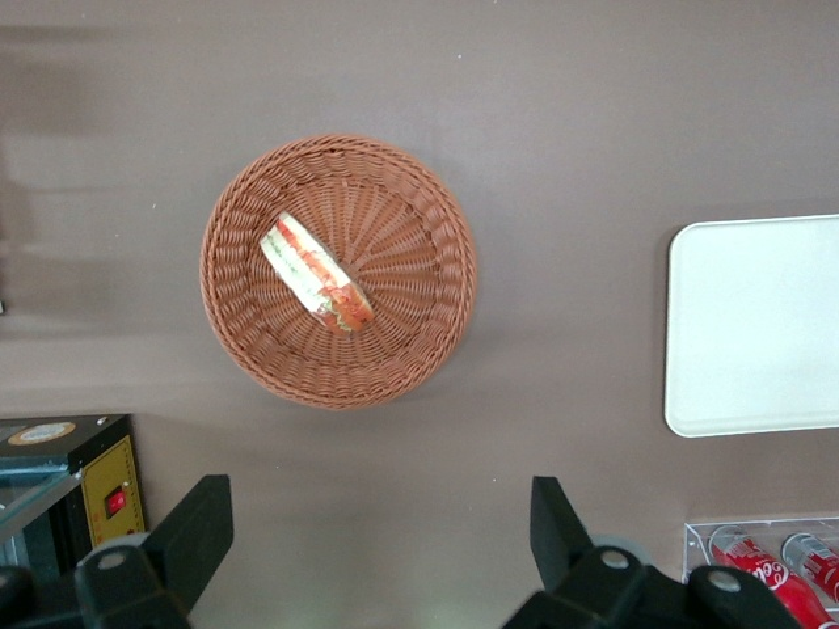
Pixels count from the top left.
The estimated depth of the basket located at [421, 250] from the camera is 58.5 cm.
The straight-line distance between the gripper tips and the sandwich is 35.0 cm.
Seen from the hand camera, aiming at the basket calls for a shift up.
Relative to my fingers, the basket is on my right.
